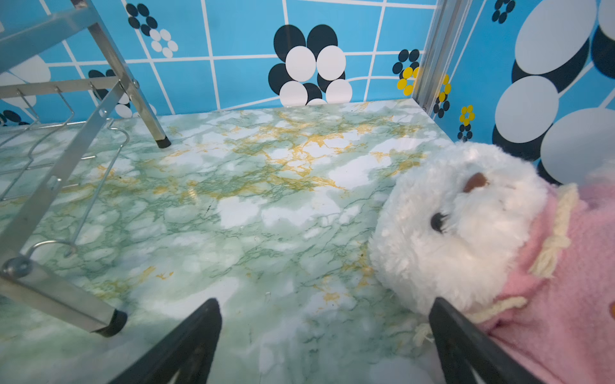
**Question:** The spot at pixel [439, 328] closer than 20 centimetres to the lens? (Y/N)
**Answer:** Y

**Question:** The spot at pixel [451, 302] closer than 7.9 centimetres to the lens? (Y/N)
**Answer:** N

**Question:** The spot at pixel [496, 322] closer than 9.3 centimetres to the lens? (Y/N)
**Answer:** N

